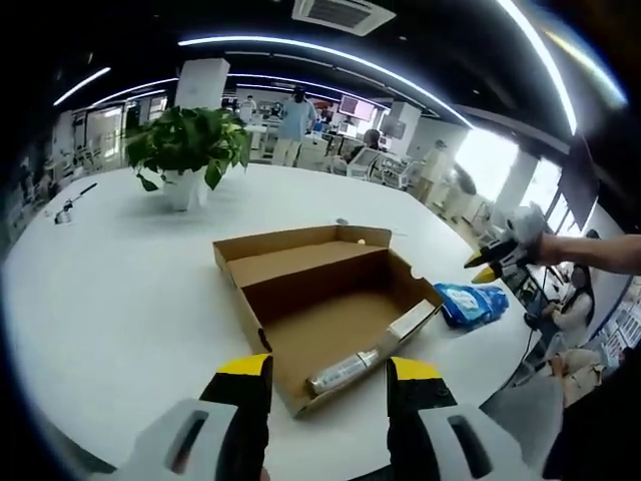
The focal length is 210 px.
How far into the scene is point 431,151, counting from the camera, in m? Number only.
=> 2.77
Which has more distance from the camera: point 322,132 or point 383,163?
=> point 322,132
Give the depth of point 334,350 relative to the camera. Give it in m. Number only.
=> 0.29
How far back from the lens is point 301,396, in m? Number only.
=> 0.22
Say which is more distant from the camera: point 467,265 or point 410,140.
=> point 410,140
